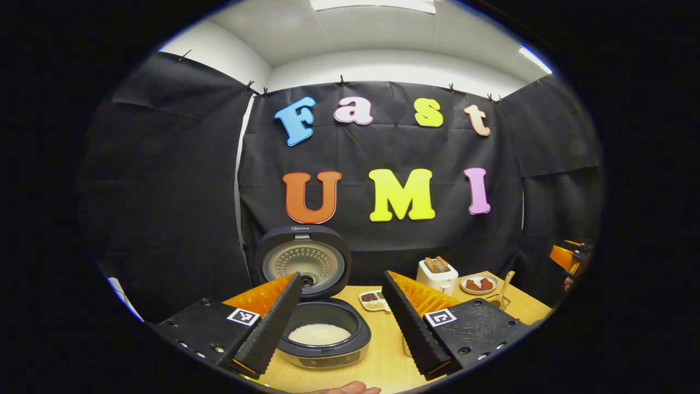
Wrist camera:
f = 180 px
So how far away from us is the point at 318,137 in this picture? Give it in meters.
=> That's 0.870 meters.
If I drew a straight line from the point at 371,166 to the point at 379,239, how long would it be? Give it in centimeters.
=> Close to 41.0 centimeters.
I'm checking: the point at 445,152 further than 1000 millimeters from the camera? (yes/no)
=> No.
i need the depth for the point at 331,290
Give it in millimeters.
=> The point at 331,290 sits about 377 millimeters away.
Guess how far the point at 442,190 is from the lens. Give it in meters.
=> Approximately 0.787 meters.
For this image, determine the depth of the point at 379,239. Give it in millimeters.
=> Approximately 802 millimeters.
